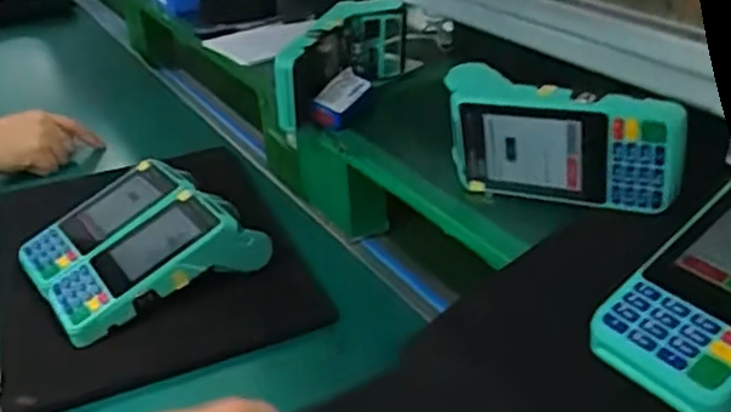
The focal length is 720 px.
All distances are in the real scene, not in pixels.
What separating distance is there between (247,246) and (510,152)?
9.03 inches

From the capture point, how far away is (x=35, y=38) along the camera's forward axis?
46.14 inches

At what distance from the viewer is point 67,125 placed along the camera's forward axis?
0.815 metres

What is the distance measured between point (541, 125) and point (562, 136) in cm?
1.5

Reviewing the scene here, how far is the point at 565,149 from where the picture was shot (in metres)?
0.456

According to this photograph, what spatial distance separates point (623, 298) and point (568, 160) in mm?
130

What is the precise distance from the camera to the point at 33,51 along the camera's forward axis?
1167 mm

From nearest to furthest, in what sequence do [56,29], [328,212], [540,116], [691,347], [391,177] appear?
[691,347] → [540,116] → [391,177] → [328,212] → [56,29]

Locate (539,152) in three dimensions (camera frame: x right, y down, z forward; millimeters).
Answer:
(114, -36, 471)

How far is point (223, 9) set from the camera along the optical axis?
0.873 metres

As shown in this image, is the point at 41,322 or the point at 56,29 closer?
the point at 41,322

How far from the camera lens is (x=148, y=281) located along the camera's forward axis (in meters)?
0.545

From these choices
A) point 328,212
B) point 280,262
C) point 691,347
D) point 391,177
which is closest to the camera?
point 691,347

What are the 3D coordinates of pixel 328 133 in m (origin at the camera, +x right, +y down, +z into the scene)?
(-0.032, -0.062, 0.615)

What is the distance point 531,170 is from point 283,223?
26.1cm

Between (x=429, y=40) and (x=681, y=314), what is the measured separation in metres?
0.485

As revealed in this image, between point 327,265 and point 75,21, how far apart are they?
2.696 ft

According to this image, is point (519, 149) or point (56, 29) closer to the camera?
point (519, 149)

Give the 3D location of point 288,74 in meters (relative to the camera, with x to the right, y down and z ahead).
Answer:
(-0.062, -0.106, 0.578)

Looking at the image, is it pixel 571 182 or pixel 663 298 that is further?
pixel 571 182

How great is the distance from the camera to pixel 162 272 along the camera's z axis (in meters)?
0.549

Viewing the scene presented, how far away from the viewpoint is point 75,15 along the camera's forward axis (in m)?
1.245

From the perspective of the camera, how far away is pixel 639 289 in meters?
0.355
